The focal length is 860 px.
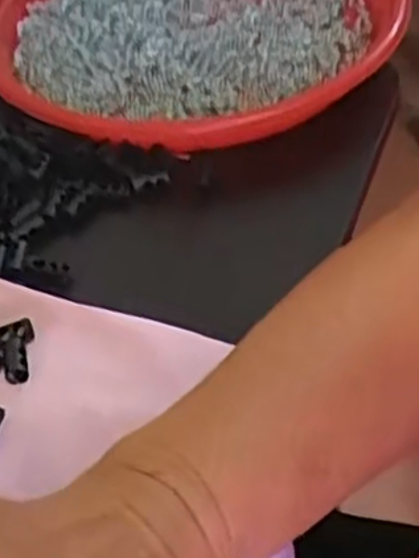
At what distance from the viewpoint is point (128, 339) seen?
0.344 metres

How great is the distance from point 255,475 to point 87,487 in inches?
1.93

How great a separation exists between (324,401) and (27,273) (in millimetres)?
168

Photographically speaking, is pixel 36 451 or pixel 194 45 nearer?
pixel 36 451

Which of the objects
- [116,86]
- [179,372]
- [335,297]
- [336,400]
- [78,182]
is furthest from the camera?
[116,86]

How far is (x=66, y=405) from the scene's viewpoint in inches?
13.03

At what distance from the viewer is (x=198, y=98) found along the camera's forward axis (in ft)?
1.478

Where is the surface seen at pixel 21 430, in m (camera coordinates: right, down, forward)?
(-0.071, 0.058, 0.327)

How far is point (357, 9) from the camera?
1.637ft

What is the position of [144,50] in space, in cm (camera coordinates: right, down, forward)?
(-3.5, -12.6, 47.9)

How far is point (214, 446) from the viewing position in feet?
0.840

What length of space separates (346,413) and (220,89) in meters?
0.239

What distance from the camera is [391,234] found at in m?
0.309

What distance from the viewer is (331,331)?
0.280 m

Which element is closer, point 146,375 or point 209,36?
point 146,375

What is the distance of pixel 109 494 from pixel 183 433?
0.032 m

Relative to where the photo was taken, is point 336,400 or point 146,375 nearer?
point 336,400

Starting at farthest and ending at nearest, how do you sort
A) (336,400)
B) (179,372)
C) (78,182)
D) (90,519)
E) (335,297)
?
(78,182) > (179,372) > (335,297) > (336,400) > (90,519)

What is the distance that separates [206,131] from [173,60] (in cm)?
8.0

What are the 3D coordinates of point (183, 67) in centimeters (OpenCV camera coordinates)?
(-1.4, -11.4, 46.6)

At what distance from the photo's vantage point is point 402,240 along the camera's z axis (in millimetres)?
306

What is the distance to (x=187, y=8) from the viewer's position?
51.4cm
